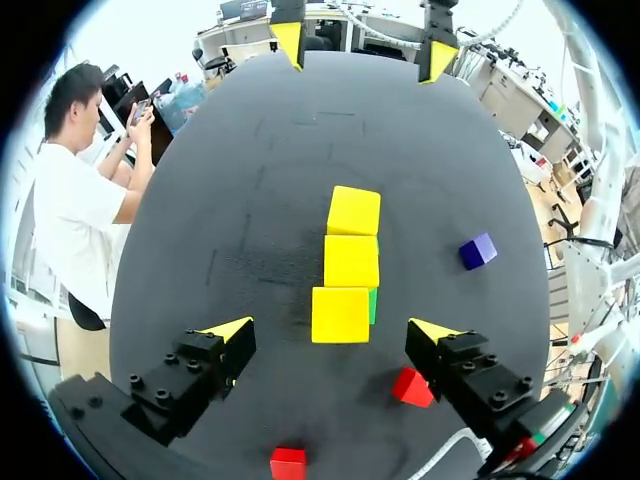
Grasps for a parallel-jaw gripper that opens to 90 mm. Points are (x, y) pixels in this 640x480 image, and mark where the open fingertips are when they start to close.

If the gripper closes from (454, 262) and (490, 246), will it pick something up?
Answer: Yes

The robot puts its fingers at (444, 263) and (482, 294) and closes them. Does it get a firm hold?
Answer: No

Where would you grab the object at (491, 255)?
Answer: [[464, 230], [481, 279]]

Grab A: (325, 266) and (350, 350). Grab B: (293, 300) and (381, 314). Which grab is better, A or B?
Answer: B

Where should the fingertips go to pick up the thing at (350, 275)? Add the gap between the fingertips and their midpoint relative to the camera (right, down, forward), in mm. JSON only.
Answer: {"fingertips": [[308, 264], [384, 277]], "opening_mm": 55, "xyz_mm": [12, 19, 146]}

